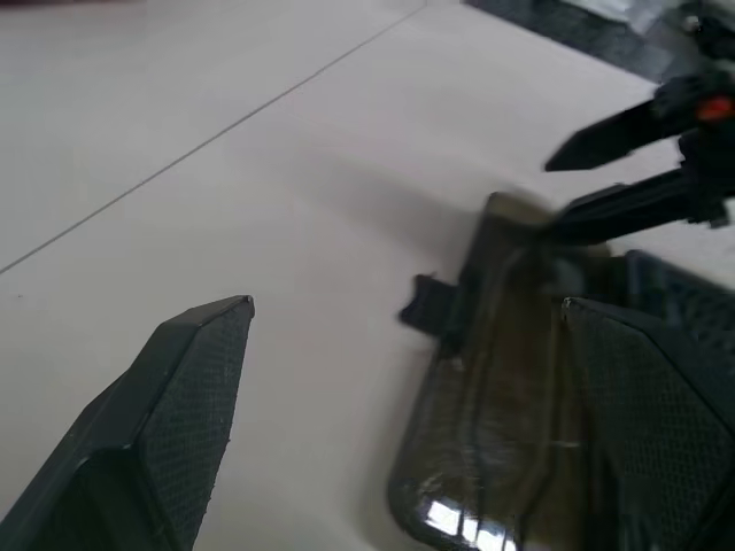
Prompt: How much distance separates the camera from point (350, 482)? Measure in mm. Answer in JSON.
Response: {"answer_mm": 154}

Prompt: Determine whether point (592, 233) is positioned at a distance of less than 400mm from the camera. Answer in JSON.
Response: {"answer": true}

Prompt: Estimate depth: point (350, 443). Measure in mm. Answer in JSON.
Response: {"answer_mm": 163}

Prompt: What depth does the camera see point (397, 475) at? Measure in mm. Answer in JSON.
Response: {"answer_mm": 156}

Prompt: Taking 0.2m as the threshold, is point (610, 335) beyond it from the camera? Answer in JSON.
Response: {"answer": false}

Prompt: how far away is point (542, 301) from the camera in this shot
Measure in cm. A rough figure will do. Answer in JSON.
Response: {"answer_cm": 23}

